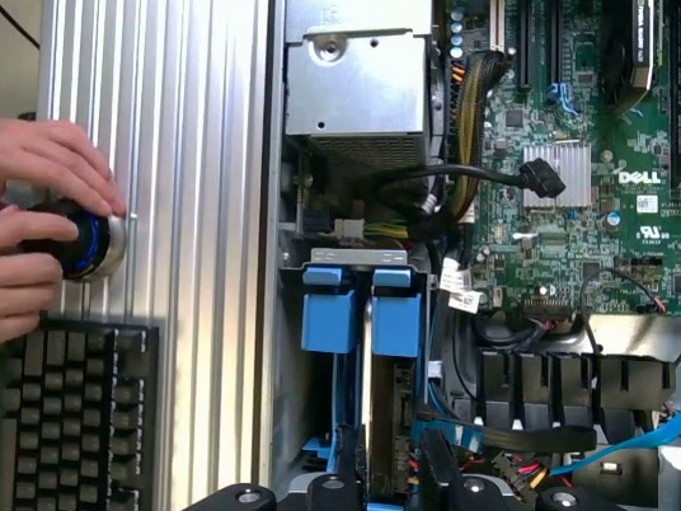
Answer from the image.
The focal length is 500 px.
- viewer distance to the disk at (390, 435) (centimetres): 22.9
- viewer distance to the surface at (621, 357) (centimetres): 27.3
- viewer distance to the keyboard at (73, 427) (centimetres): 38.9
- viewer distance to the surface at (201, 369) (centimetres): 41.2
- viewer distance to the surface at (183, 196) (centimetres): 42.4
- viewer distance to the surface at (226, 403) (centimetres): 40.7
